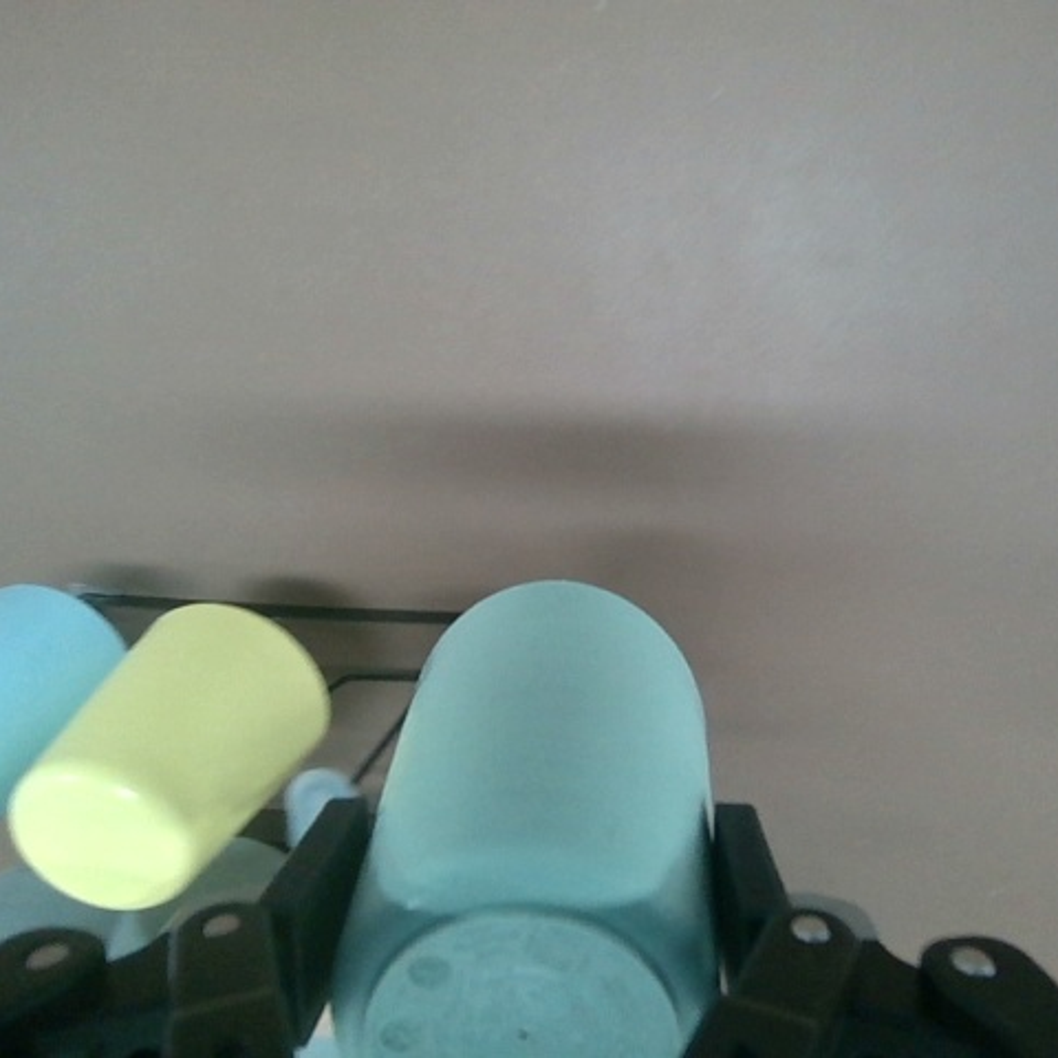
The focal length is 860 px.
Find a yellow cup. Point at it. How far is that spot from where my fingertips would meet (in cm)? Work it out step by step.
Where the fingertips would meet: pixel (546, 842), depth ≈ 16.4 cm
Yellow cup: pixel (212, 706), depth ≈ 28.4 cm
Ahead = object depth − fingertip depth = 28.4 − 16.4 = 12.0 cm
Right of the fingertips ≈ -12.0 cm
Down from the fingertips ≈ -0.2 cm
Distance = √(ahead² + right² + down²) = √(12.0² + (-12.0)² + (-0.2)²) = 17.0 cm
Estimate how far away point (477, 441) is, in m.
0.380
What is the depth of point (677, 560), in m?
0.385
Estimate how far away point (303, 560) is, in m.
0.399
